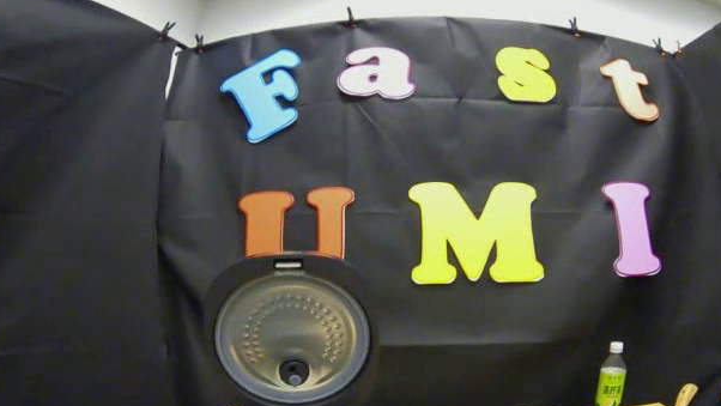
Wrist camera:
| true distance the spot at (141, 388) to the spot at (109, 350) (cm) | 15 |
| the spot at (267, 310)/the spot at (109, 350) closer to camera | spot at (267, 310) |
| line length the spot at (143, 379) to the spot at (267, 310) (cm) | 65 |
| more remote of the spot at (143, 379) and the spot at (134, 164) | spot at (134, 164) |
